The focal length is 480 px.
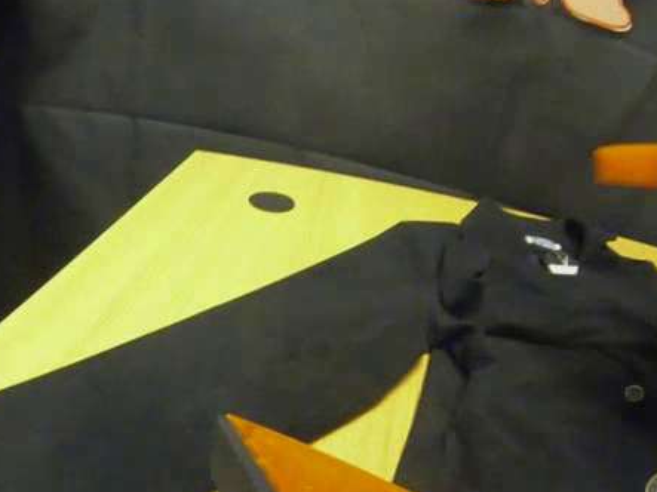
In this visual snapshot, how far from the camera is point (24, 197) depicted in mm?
780

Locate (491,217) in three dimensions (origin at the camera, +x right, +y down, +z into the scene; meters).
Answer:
(0.191, -0.032, 0.511)

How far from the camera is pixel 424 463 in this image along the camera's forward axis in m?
0.24

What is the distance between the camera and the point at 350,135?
29.87 inches

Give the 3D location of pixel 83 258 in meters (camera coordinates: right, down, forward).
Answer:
(-0.195, 0.013, 0.340)

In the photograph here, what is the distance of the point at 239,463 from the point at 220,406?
0.14 meters

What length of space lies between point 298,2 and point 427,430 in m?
0.70

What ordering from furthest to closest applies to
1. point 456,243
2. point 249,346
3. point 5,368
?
point 456,243, point 249,346, point 5,368

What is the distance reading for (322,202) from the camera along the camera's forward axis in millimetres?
535

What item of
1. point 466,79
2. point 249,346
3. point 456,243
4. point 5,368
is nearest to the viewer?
point 5,368

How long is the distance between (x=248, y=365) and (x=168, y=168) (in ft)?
2.07

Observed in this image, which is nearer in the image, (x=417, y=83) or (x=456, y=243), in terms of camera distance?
(x=456, y=243)

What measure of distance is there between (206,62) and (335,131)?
9.98 inches

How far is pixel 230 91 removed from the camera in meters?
0.74

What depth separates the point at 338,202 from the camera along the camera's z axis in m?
0.54

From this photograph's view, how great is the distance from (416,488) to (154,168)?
761mm

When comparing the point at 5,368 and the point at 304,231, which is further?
the point at 304,231

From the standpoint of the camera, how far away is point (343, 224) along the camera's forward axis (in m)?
0.49

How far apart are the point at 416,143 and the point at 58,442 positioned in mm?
690

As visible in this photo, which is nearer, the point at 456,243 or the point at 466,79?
the point at 456,243

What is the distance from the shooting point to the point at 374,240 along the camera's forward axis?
0.46 m

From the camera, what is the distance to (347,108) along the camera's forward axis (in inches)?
29.17

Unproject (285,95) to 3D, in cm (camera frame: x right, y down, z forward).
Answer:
(-5.6, -27.5, 74.2)
